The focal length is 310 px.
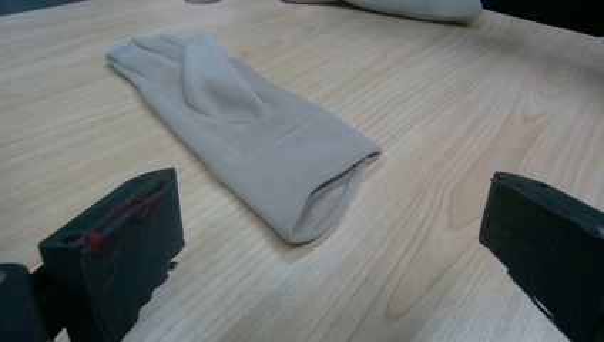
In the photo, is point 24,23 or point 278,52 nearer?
point 278,52

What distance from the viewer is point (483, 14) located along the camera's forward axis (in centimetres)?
38.6

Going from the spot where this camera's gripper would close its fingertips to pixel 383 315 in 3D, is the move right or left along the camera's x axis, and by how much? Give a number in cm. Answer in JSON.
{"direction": "right", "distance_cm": 2.1}

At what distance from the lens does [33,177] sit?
0.538 ft

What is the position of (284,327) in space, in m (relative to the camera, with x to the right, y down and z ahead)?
(-0.006, 0.058, 0.114)

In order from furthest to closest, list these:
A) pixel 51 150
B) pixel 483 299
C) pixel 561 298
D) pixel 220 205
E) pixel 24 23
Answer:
pixel 24 23 → pixel 51 150 → pixel 220 205 → pixel 483 299 → pixel 561 298

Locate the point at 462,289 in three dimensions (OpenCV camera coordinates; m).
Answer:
(0.067, 0.050, 0.127)

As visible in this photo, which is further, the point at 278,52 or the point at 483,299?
the point at 278,52

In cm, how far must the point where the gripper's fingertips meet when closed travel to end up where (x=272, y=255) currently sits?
4.5

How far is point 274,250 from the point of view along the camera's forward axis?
0.452 ft

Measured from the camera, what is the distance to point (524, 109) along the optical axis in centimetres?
23.4

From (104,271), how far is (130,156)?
13.8cm

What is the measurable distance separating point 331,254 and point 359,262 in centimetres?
1.3

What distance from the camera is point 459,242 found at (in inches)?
5.69

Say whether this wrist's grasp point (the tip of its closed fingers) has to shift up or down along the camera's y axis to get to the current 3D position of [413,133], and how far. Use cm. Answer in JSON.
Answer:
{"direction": "up", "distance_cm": 3.2}

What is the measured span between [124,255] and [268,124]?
151 millimetres

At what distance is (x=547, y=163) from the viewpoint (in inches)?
7.43

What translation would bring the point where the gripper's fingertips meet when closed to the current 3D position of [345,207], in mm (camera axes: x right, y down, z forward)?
(12, 12, 45)

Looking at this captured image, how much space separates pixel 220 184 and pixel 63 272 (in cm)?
11.1

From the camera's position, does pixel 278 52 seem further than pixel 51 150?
Yes

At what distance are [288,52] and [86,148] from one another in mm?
186

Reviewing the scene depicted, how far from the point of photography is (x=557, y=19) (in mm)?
386

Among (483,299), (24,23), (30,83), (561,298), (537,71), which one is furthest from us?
(24,23)

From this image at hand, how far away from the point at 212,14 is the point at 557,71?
35.6 centimetres

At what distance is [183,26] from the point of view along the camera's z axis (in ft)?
1.076

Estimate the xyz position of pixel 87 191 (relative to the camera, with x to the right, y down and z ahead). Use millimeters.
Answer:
(-110, 11, 158)

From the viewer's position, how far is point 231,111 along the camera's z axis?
0.214m
